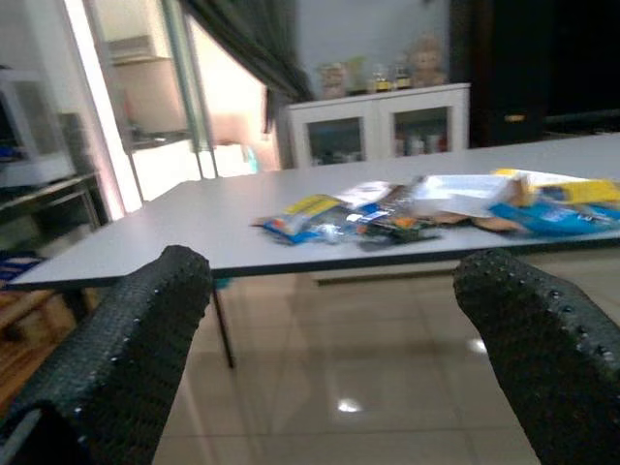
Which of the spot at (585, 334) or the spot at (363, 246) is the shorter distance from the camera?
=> spot at (585, 334)
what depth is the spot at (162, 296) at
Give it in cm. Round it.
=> 7
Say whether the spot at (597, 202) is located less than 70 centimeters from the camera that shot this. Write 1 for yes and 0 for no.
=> 1
